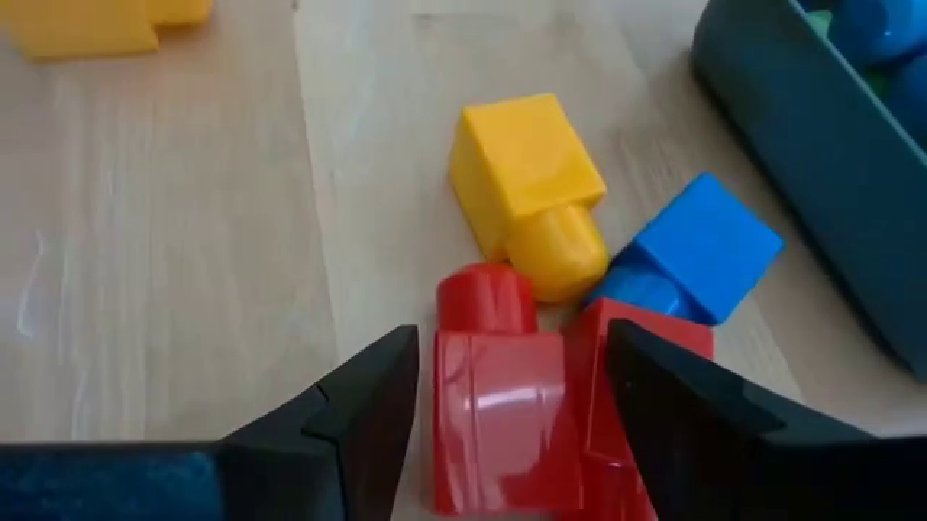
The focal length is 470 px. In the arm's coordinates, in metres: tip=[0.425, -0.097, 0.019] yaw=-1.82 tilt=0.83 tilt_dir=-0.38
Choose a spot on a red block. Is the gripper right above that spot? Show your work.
Red block: pixel (507, 440)
Spot straight below the gripper: (512, 344)
Gap right in the image ≈ -0.003 m
Gap up in the image ≈ -0.021 m
Image right, in the arm's axes = (cos(yaw), sin(yaw)) = (cos(-1.82), sin(-1.82)) = (-0.247, -0.969)
Image up, in the arm's axes = (-sin(yaw), cos(yaw)) = (0.969, -0.247)
Move = gap right * image right + gap up * image up = -0.003 * (-0.247, -0.969) + (-0.021) * (0.969, -0.247) = (-0.020, 0.008) m
Target = tip + move = (0.425, -0.097) + (-0.020, 0.008) = (0.405, -0.089) m
Distance to move = sqrt((-0.020)^2 + 0.008^2) = 0.022 m
Lined up (within 0.02 m)? 0.022 >= 0.02, so no
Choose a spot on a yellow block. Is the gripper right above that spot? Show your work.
Yellow block: pixel (526, 180)
Spot straight below the gripper: (512, 344)
Gap right in the image ≈ 0.003 m
Gap up in the image ≈ 0.043 m
Image right, in the arm's axes = (cos(yaw), sin(yaw)) = (cos(-1.82), sin(-1.82)) = (-0.247, -0.969)
Image up, in the arm's axes = (-sin(yaw), cos(yaw)) = (0.969, -0.247)
Move = gap right * image right + gap up * image up = 0.003 * (-0.247, -0.969) + 0.043 * (0.969, -0.247) = (0.041, -0.014) m
Target = tip + move = (0.425, -0.097) + (0.041, -0.014) = (0.466, -0.111) m
Distance to move = sqrt(0.041^2 + (-0.014)^2) = 0.043 m
Lined up (within 0.02 m)? 0.043 >= 0.02, so no
